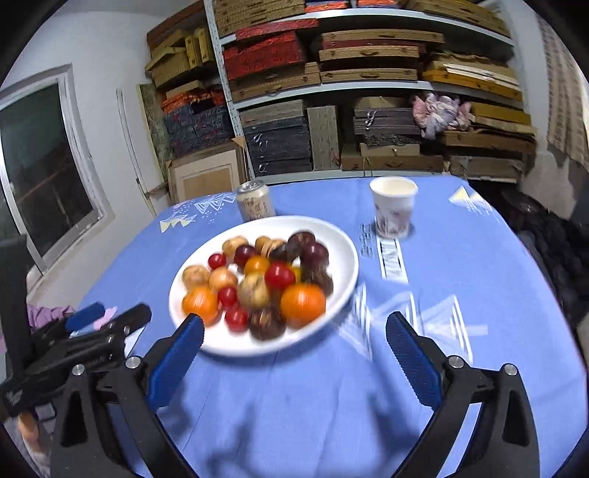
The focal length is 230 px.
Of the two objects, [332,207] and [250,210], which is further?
[332,207]

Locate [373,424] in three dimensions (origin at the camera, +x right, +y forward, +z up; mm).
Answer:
(66, 143, -148)

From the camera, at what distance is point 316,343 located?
0.23 meters

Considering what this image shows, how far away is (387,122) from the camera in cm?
103.3

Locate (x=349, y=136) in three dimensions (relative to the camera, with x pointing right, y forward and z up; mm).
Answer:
(332, 1263, 717)

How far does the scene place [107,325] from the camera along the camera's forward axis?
112 millimetres

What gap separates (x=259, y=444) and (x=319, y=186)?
0.52 metres

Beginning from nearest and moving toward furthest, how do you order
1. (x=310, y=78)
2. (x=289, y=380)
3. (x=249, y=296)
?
(x=289, y=380) → (x=249, y=296) → (x=310, y=78)

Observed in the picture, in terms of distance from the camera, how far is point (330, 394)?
17.7 centimetres

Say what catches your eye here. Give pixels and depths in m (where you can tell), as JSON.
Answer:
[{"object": "white plate", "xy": [342, 243], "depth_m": 0.309}, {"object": "paper cup", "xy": [394, 208], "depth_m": 0.303}, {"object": "drink can", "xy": [255, 200], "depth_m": 0.390}, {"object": "window", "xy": [40, 176]}]

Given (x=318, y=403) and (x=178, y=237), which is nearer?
(x=318, y=403)

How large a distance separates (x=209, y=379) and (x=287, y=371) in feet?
0.29

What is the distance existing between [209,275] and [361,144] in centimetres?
115.8

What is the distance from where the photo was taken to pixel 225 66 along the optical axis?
0.90 metres

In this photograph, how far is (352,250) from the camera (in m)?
0.28

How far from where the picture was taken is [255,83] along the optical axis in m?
1.01

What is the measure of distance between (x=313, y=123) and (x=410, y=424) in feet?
4.44

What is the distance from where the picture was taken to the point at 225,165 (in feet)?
4.21
